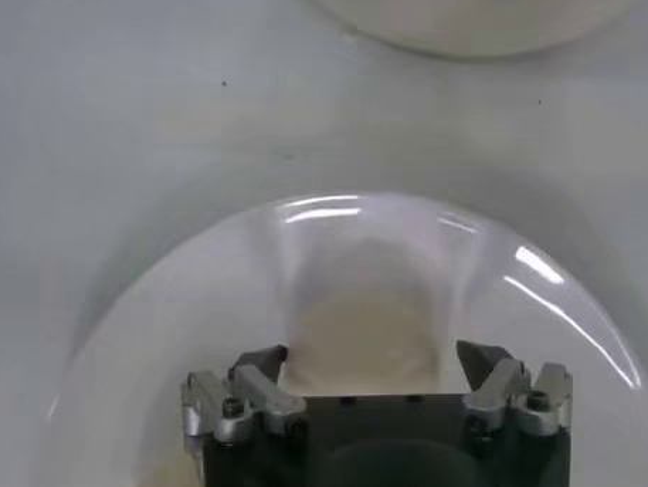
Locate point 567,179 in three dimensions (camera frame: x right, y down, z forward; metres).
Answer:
(0.144, -0.038, 0.265)

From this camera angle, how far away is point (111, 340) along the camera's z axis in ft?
0.799

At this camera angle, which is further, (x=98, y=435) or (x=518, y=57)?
(x=518, y=57)

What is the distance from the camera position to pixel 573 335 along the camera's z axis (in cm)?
23.4

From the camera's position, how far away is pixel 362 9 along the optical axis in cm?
28.9

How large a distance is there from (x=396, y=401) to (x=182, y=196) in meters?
0.180

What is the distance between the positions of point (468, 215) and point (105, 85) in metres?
0.228

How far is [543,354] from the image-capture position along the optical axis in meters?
0.239

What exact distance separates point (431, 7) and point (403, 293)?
0.178 meters

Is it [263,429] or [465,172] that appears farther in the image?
[465,172]

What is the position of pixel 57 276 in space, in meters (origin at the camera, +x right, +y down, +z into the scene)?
(-0.151, 0.019, 0.277)

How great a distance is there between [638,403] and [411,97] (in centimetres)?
20.9

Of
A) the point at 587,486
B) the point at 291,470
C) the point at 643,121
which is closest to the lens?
the point at 291,470

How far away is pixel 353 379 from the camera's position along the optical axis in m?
0.247

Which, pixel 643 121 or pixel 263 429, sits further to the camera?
pixel 643 121

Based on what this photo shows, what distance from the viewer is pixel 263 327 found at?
255 millimetres

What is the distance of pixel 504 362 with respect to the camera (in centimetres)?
18.4

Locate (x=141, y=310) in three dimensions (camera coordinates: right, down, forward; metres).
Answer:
(-0.093, 0.034, 0.245)

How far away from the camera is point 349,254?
0.826 feet

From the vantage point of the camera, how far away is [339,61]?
0.286 m

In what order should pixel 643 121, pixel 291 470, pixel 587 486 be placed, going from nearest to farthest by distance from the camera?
1. pixel 291 470
2. pixel 587 486
3. pixel 643 121

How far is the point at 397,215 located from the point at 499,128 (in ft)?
0.296

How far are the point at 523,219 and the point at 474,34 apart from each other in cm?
11.7
